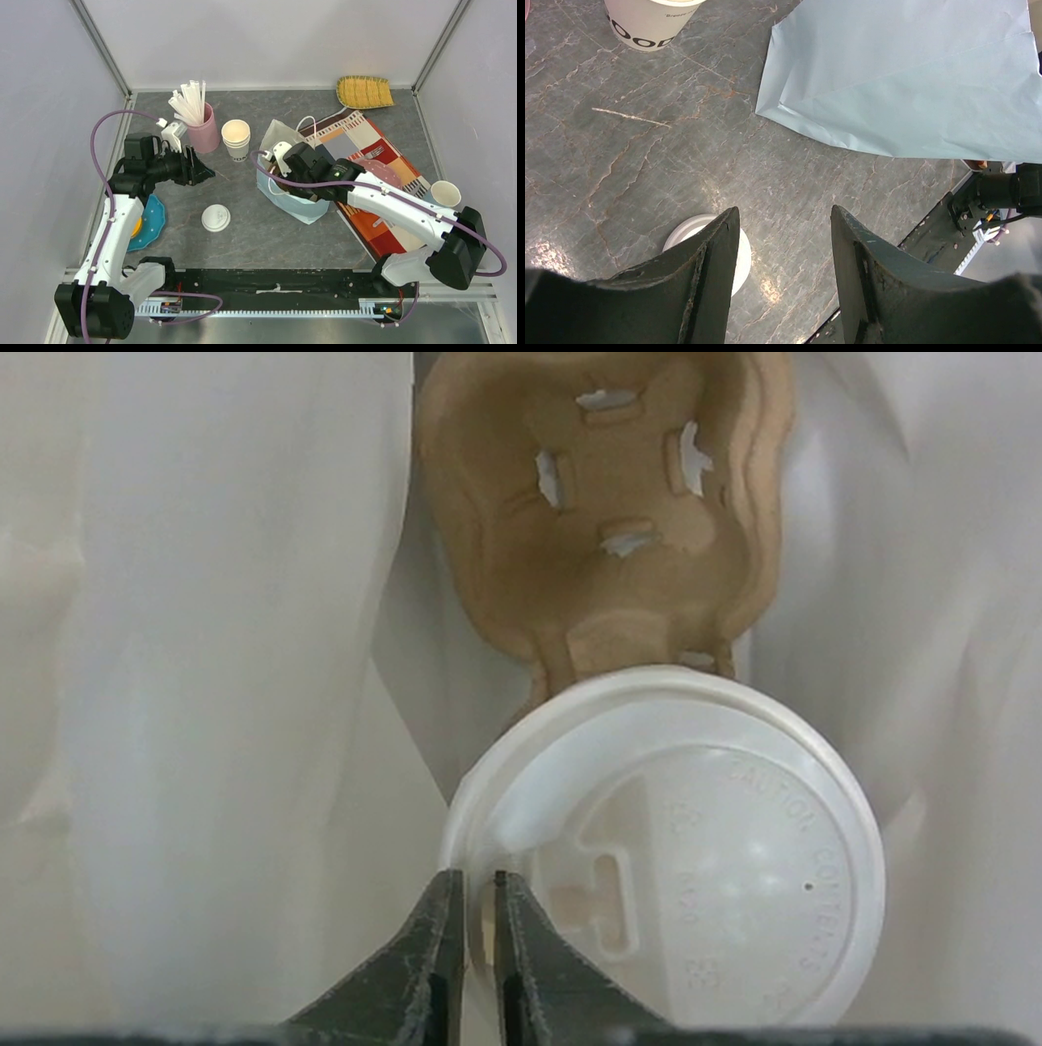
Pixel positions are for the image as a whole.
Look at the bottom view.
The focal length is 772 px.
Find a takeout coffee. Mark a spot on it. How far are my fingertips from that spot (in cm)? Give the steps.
Where the fingertips would meet: at (479, 892), depth ~ 14.9 cm
Takeout coffee: at (690, 851), depth ~ 14.7 cm
Forward = object depth - fingertip depth = 14.7 - 14.9 = -0.2 cm
Right of the fingertips ~ 4.0 cm
Down from the fingertips ~ -0.8 cm
Straight-line distance = sqrt(forward**2 + right**2 + down**2) = sqrt((-0.2)**2 + 4.0**2 + (-0.8)**2) = 4.1 cm
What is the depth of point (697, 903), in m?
0.15
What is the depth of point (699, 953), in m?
0.15
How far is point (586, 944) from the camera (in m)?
0.15
